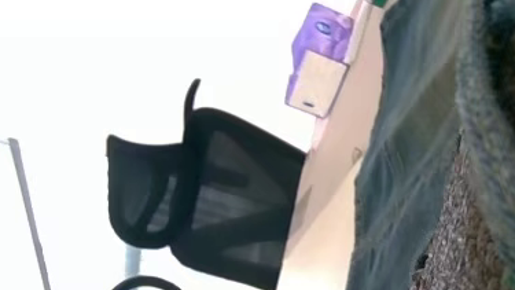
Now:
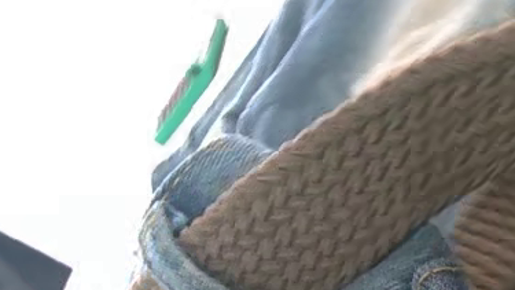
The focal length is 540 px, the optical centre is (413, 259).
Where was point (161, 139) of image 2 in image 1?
out of view
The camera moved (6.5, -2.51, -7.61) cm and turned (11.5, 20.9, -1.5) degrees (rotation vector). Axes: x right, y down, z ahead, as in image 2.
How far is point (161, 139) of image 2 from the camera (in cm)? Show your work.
Same point in image 1: out of view, so can't triangulate
Depth ~ 63.9 cm
